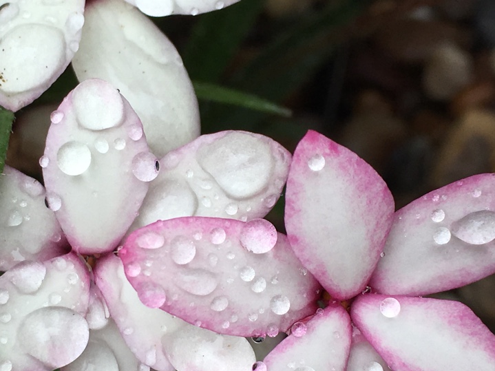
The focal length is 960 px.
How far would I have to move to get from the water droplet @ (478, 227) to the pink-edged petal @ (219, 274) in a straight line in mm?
19 mm.

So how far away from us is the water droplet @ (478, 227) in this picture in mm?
69 mm.

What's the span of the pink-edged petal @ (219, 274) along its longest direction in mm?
14 mm.

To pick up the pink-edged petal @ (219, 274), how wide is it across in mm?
8 mm.

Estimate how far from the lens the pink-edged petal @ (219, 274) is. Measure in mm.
66 mm.

